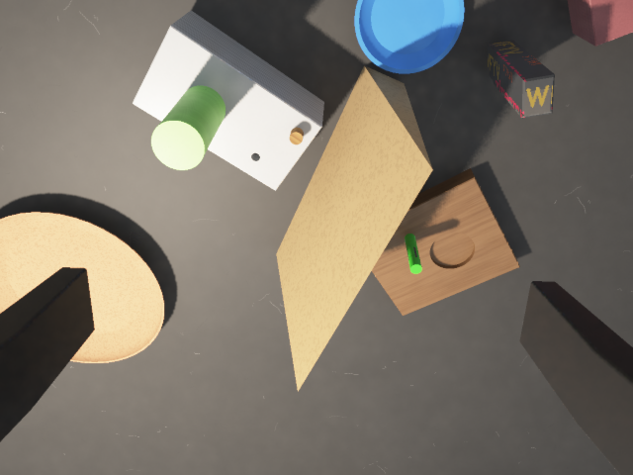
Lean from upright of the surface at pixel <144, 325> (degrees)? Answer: Approx. 58 degrees.
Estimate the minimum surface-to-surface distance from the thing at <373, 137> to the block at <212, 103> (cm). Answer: Approx. 1 cm.
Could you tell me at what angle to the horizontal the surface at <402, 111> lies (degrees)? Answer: Approx. 90 degrees.
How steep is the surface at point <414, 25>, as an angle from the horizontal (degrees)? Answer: Approx. 0 degrees.
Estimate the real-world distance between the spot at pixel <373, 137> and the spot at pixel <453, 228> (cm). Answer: Approx. 10 cm.
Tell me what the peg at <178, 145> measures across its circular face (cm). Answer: Approx. 2 cm.
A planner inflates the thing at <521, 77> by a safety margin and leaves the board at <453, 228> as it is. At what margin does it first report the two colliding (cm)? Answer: Approx. 5 cm.
